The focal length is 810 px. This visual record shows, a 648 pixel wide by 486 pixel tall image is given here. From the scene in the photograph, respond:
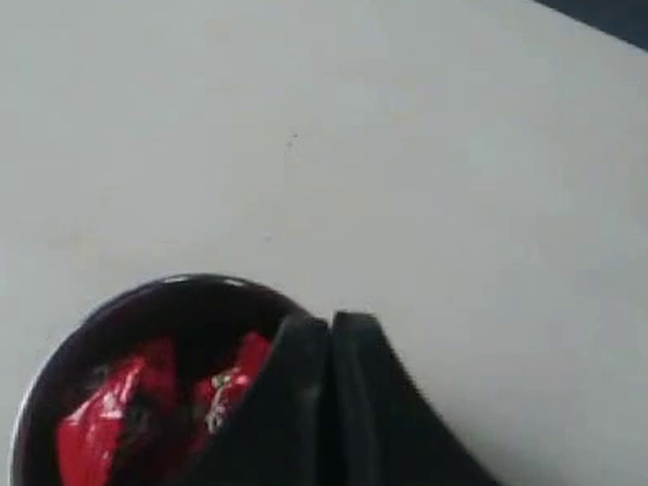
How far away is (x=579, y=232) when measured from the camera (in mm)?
256

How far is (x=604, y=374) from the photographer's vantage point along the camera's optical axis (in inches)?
9.38

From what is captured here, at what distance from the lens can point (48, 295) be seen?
0.24m

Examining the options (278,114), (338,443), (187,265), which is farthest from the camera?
(278,114)

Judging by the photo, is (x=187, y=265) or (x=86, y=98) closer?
(x=187, y=265)

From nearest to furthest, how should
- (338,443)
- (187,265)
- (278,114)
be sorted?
(338,443)
(187,265)
(278,114)

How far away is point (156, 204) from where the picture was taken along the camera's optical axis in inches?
10.09

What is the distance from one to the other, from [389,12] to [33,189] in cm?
13.6

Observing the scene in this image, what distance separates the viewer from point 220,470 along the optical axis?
0.08 meters

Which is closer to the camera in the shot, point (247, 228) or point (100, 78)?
point (247, 228)

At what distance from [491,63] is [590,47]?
1.45 inches

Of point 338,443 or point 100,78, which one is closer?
point 338,443

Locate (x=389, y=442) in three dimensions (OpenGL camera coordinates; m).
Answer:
(0.007, -0.020, -0.084)

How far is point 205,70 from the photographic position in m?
0.28

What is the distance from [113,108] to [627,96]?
0.17m

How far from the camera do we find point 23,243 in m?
0.25

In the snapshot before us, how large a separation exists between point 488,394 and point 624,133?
4.01 inches

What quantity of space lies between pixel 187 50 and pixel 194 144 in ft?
0.13

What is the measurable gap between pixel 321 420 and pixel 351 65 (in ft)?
0.67

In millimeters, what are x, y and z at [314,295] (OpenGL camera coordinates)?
(-3, -15, -246)

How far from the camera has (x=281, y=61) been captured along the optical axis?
0.914ft

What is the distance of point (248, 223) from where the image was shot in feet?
0.83

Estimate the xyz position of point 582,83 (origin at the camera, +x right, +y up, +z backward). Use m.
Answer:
(0.090, 0.055, -0.277)
